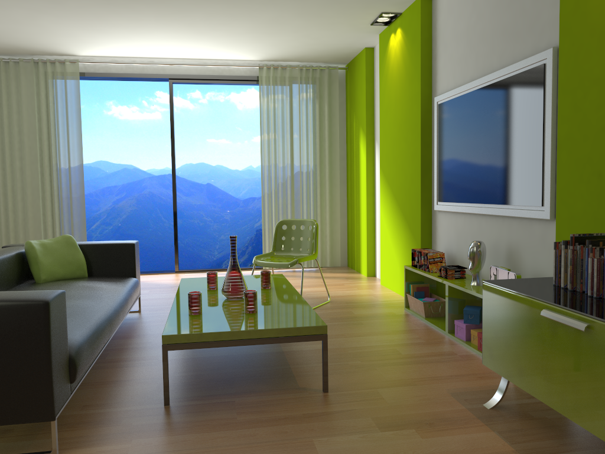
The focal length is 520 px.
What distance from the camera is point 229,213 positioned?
12.8 meters

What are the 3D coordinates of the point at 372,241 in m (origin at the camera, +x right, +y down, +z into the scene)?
(0.82, 0.17, 6.12)

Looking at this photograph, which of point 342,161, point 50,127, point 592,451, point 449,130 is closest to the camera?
point 592,451

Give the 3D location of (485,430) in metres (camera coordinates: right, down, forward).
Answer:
(0.78, 0.86, 2.22)

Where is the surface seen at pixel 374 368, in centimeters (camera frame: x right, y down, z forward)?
(41, 81, 300)

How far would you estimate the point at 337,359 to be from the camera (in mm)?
3179

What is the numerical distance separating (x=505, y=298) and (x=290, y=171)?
181 inches

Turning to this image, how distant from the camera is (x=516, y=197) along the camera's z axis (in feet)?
10.5

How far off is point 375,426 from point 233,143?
11.0 m

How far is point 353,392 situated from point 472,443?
0.69 meters

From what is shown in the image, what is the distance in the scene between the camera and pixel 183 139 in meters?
12.5

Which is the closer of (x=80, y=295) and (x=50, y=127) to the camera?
(x=80, y=295)

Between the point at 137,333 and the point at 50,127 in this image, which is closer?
the point at 137,333

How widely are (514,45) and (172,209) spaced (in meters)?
10.4

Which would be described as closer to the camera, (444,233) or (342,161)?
(444,233)

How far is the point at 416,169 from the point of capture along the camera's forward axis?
459 centimetres

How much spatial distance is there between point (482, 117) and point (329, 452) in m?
2.50

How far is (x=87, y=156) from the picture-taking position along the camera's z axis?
38.8ft

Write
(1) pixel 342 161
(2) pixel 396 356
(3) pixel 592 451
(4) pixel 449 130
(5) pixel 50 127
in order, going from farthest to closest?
(1) pixel 342 161 → (5) pixel 50 127 → (4) pixel 449 130 → (2) pixel 396 356 → (3) pixel 592 451

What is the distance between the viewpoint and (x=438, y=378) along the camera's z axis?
2.84 m

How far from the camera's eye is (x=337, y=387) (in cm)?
272

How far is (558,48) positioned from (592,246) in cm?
126

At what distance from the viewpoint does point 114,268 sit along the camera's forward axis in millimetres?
4260
